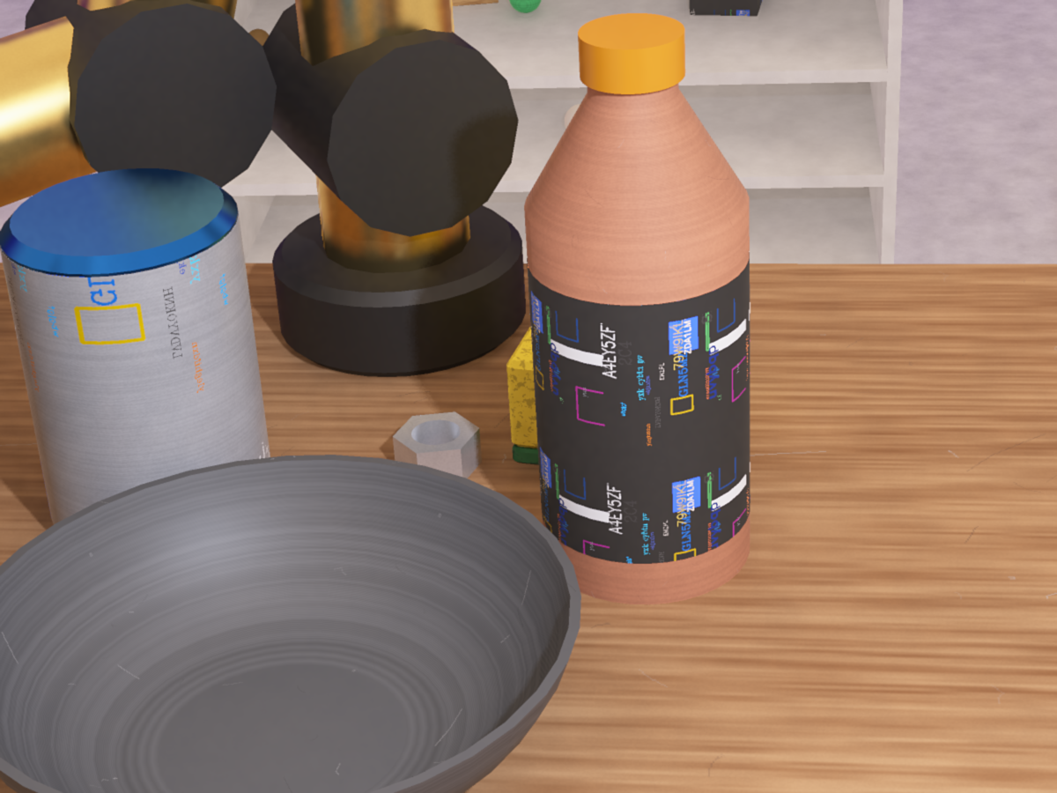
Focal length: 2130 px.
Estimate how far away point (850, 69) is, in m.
2.50
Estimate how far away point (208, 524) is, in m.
0.65
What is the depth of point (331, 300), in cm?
77.6
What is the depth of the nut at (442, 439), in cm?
74.4
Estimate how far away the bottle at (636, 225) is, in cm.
64.3
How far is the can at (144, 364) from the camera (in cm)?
69.6
